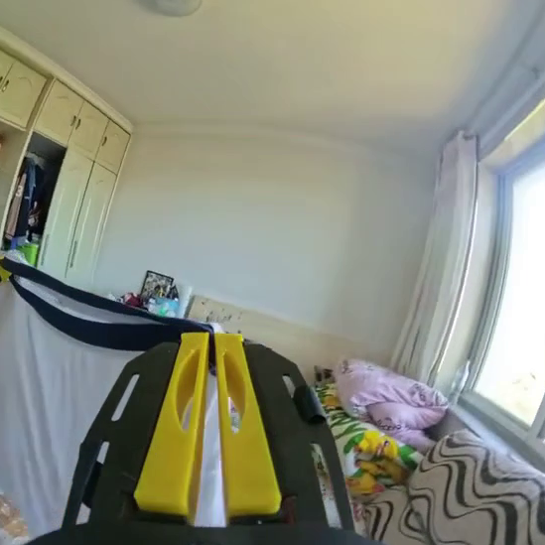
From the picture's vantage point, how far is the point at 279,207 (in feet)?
8.49

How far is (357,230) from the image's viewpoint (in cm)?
248.3

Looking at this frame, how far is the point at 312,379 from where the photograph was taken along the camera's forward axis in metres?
2.19

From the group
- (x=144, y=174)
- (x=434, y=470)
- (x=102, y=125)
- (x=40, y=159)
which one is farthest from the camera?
(x=144, y=174)

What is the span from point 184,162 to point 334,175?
147.2 centimetres

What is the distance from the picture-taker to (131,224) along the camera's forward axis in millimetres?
2761

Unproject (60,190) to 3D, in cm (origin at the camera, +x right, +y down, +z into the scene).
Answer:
(-187.7, -88.1, 208.2)

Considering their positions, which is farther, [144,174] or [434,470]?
[144,174]

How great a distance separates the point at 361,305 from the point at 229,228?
1.37 m

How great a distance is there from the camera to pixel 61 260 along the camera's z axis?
225.0cm

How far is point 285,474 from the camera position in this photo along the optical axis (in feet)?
0.19

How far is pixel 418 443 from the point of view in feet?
3.71

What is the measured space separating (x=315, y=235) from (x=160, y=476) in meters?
2.53

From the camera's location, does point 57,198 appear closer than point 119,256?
Yes

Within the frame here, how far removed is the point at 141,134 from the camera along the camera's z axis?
2850 mm

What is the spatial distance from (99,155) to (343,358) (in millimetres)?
3084

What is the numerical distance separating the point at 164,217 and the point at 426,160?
2590 mm

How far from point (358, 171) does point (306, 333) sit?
1.55 meters

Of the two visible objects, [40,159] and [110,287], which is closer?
[40,159]

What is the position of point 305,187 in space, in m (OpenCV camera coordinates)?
(0.312, -0.784, 2.582)

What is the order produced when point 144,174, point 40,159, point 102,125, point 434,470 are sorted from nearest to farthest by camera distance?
1. point 434,470
2. point 40,159
3. point 102,125
4. point 144,174

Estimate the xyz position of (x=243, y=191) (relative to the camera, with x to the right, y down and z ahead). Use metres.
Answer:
(-0.251, -0.777, 2.646)

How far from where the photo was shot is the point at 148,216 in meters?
2.75
